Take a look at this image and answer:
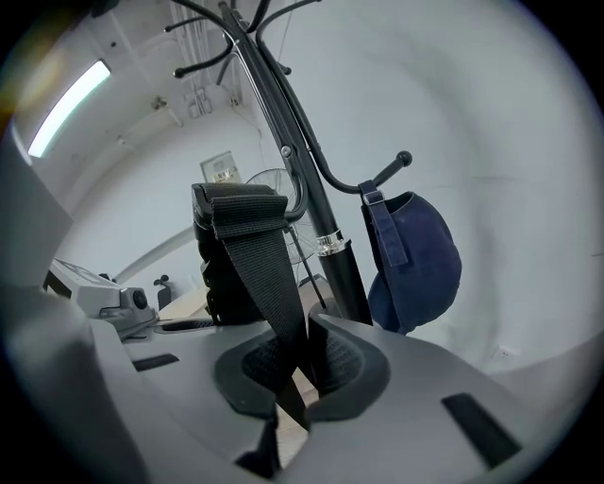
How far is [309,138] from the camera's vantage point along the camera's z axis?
0.512ft

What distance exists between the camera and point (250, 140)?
1902 millimetres

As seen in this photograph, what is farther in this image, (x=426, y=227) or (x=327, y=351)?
(x=426, y=227)

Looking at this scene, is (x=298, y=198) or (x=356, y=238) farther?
(x=356, y=238)

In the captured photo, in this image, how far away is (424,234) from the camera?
13.0 centimetres

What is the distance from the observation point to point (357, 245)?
0.920m

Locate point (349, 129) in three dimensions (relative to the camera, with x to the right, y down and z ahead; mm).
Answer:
(212, -511, 534)

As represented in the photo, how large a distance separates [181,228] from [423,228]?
249.8cm

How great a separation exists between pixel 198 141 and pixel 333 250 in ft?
9.096

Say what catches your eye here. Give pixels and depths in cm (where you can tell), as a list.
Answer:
- dark blue cap (415, 265): 13.4 cm
- bright chrome ring (330, 245)
- flat black webbing strap (260, 254): 7.7 cm
- backpack (218, 279)

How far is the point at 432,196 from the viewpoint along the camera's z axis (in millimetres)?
355

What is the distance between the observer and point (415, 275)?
13.6 centimetres

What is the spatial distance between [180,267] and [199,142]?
1978 mm

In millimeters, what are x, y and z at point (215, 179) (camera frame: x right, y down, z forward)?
(-1298, -939, 1828)

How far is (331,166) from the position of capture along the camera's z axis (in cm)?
77.3

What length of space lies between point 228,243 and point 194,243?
2.366 m

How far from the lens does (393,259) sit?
5.49 inches

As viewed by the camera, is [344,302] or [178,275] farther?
[178,275]
